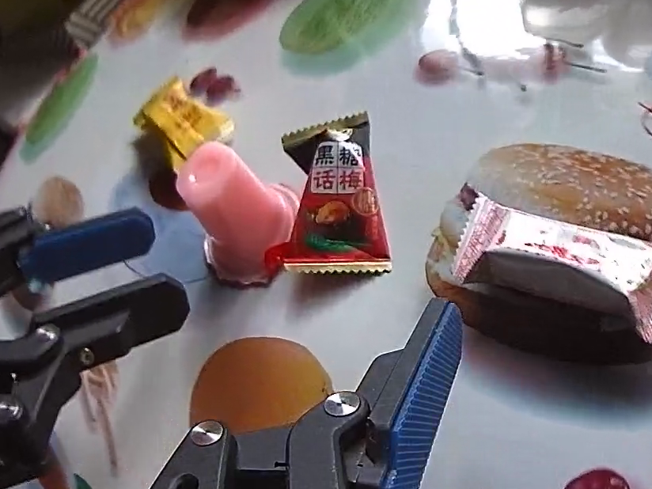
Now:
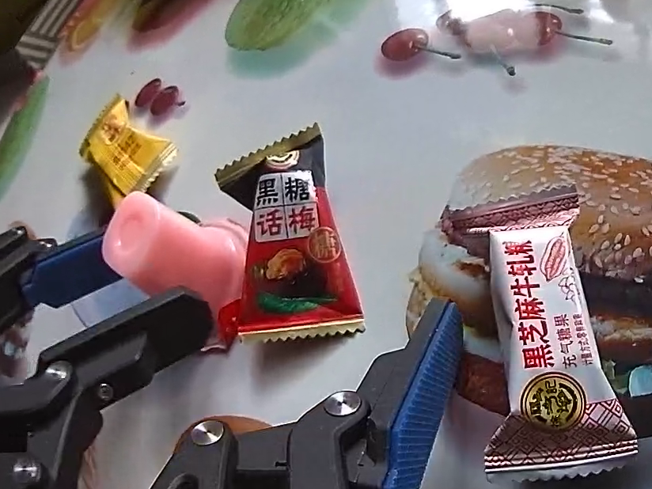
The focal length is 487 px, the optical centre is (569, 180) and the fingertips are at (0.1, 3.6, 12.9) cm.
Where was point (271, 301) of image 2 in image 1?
[317, 241]
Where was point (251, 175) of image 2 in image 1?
[312, 141]
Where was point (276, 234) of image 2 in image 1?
[328, 188]
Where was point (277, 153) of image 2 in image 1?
[335, 128]
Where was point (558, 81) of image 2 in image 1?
[559, 98]
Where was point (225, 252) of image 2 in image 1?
[277, 205]
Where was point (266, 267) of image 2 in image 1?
[316, 213]
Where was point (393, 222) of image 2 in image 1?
[422, 191]
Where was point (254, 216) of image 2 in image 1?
[311, 173]
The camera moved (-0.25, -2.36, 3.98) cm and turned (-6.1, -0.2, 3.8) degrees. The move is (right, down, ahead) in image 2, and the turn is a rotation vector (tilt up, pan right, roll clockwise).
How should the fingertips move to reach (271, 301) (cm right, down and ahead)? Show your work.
Same point in image 1: (317, 241)
Lens distortion: too large to triangulate
Estimated depth ≈ 11.6 cm
Right of the camera ≈ -8.4 cm
Down from the camera ≈ 3.4 cm
From the fingertips = (right, down, depth) - fingertips = (-8.4, 3.4, 11.6) - (0.1, 3.6, 12.9) = (-8.5, -0.2, -1.3) cm
Would closing now pinch that exact spot? no
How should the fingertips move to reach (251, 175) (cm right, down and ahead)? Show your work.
Same point in image 1: (312, 141)
Lens distortion: large, but it mostly cancels out here
With the camera's turn undone = (312, 141) rotated by (6.1, 0.2, -3.8) degrees = (307, 106)
Parallax in y = 106 - 175 = -69 px
Pixels from centre = 106 - 180 = -74 px
Depth = (focal length × move down - pixels from centre × move ahead) / parallax = (487 × (-2.36) - (-74) × 3.98) / (-69) = (-1149.32 - (-294.52)) / (-69) = -854.8 / (-69) = 12.4 cm
Right of the camera ≈ -9.6 cm
Down from the camera ≈ -0.2 cm
From the fingertips = (right, down, depth) - fingertips = (-9.6, -0.2, 12.4) - (0.1, 3.6, 12.9) = (-9.7, -3.8, -0.5) cm
Would closing now pinch that exact spot? no
